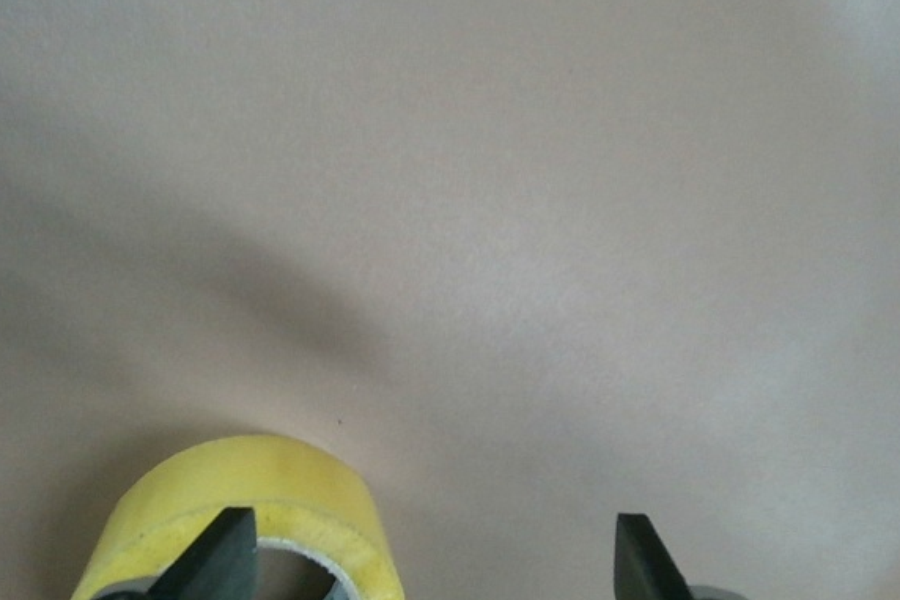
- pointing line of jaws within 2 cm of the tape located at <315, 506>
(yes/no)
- No.
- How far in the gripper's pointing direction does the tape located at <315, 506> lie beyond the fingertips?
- Approx. 40 mm.
